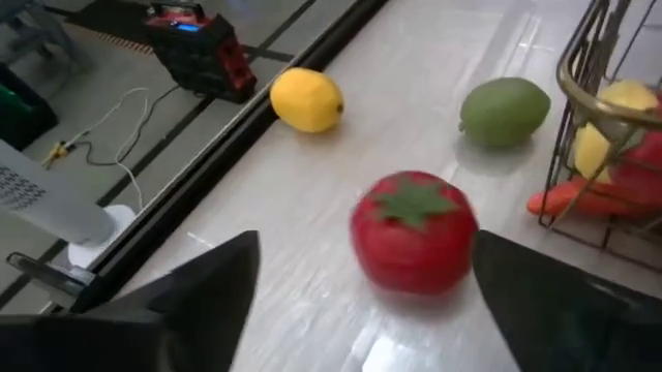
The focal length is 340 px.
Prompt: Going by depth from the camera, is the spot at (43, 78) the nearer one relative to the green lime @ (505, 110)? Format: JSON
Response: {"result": false}

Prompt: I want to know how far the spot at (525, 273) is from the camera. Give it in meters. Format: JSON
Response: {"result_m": 0.079}

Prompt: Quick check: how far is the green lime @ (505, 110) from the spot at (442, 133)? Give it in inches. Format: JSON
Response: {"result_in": 2.2}

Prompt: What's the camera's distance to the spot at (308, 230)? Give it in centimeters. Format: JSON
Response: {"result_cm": 24.5}

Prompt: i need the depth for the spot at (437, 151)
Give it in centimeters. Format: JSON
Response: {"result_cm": 26.4}

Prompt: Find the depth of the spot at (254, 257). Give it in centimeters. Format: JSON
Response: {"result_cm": 10.0}

